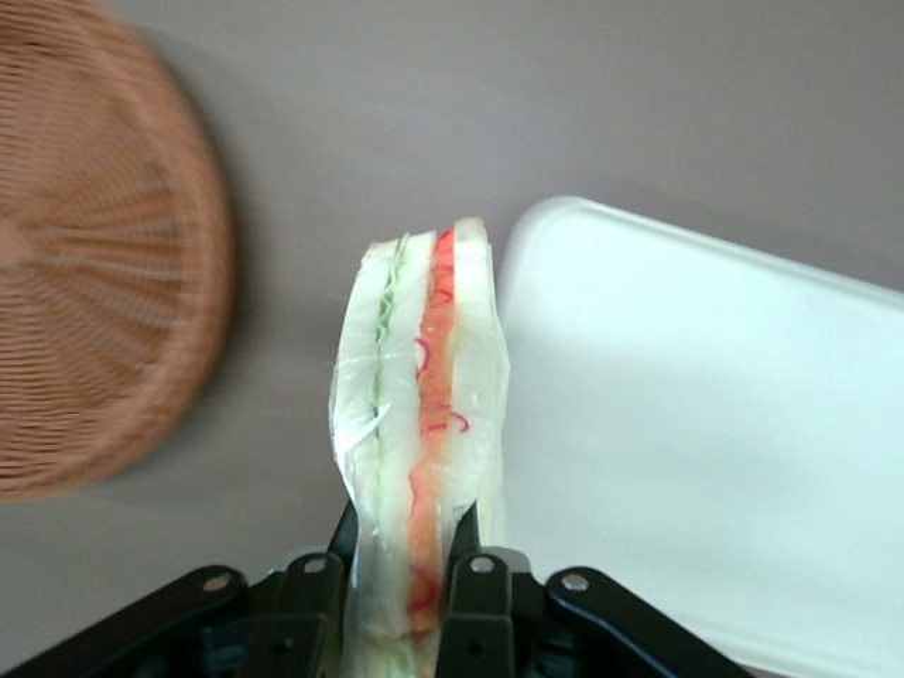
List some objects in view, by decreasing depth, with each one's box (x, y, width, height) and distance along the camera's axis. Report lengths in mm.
1. white plastic tray: [499, 198, 405, 480]; 351 mm
2. brown wicker basket: [0, 0, 232, 501]; 324 mm

